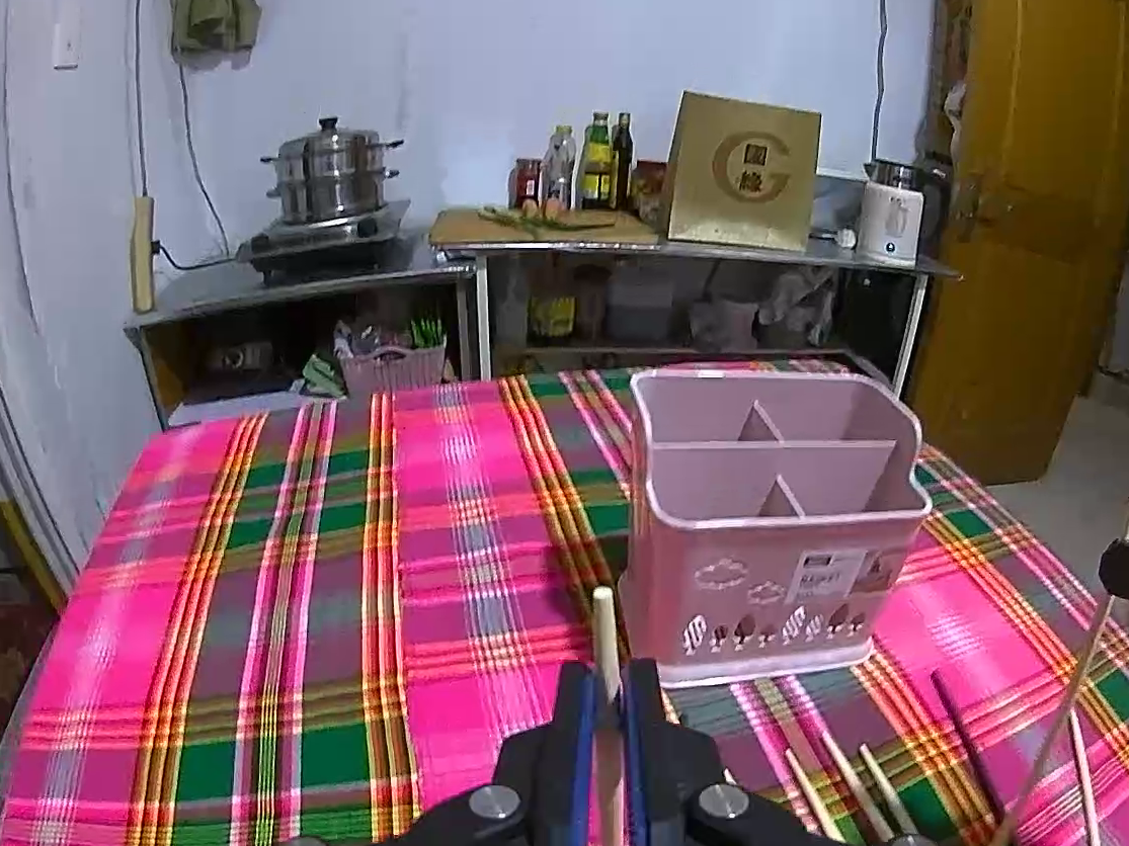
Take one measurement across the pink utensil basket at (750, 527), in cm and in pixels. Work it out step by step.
True span ≈ 17.0 cm
Edges: (770, 675), (781, 374)
Span in pixels = √((781 − 770)² + (675 − 374)²) = 301 px
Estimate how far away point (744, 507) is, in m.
0.321
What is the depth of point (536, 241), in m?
1.074
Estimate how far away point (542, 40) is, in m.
1.185
